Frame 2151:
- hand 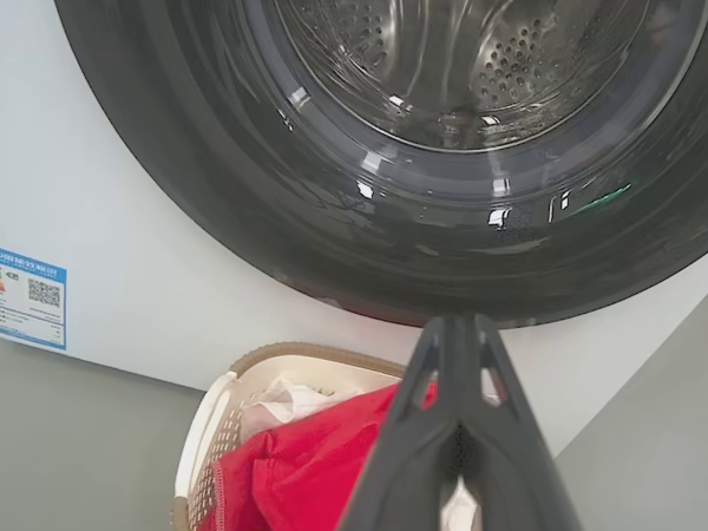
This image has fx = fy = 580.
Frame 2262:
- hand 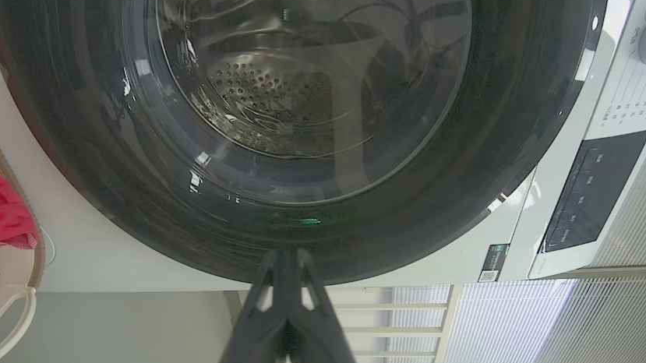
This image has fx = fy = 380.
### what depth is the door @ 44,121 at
~13 inches

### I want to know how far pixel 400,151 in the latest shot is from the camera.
~16 inches

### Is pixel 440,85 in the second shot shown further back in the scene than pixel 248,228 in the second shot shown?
no

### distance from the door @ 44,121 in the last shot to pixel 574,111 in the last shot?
~19 inches

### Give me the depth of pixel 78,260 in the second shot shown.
~17 inches

